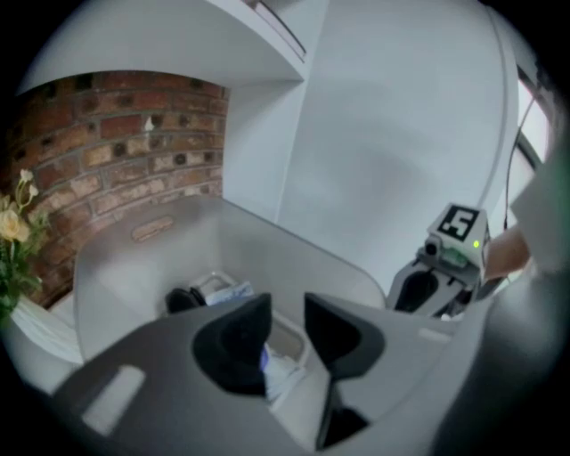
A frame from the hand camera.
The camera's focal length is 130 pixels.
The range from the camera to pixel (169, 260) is 23.3 cm.
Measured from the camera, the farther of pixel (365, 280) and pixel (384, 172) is pixel (384, 172).
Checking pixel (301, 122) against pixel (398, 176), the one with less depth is pixel (398, 176).
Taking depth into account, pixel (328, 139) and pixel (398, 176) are 16.7 cm apart.
